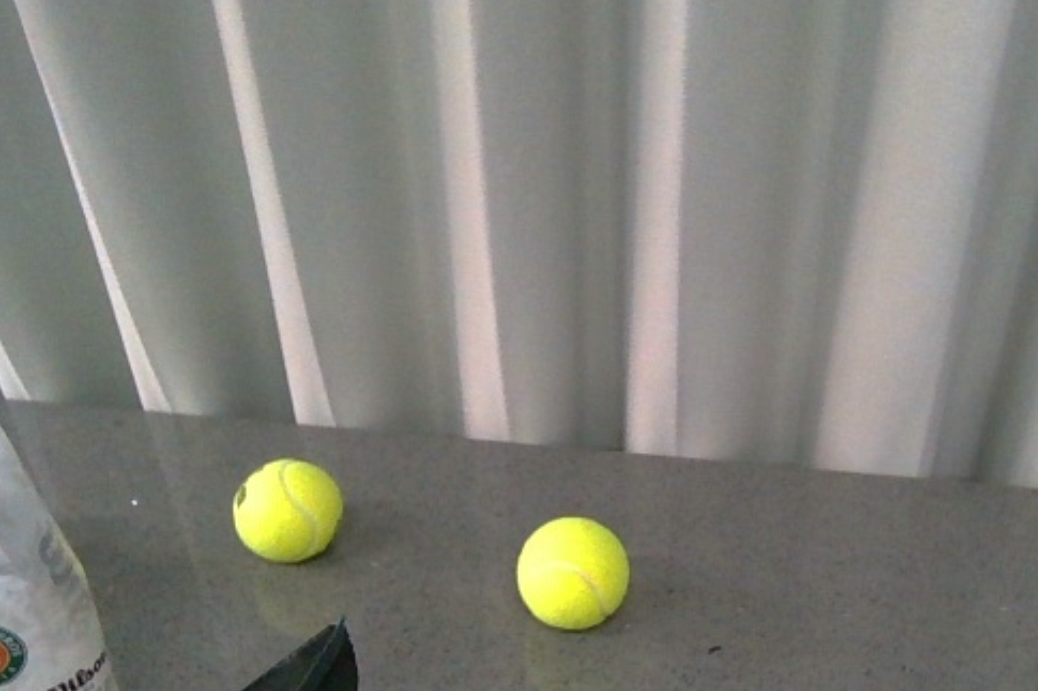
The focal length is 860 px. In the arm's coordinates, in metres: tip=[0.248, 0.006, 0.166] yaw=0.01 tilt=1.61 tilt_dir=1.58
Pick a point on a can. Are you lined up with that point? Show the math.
Can: at (18, 657)
Spot straight below the gripper: below the picture
Gap right in the picture ≈ -0.241 m
Gap up in the picture ≈ 0.169 m
Picture right, in the arm's axes = (cos(yaw), sin(yaw)) = (cos(0.01), sin(0.01)) = (1.000, 0.010)
Picture up, in the arm's axes = (-sin(yaw), cos(yaw)) = (-0.010, 1.000)
Move = gap right * picture right + gap up * picture up = -0.241 * (1.000, 0.010) + 0.169 * (-0.010, 1.000) = (-0.243, 0.167) m
Goal = tip + move = (0.248, 0.006) + (-0.243, 0.167) = (0.005, 0.173) m
Length of the move = sqrt((-0.243)^2 + 0.167^2) = 0.295 m
Lined up (within 0.02 m)? 0.295 >= 0.02, so no
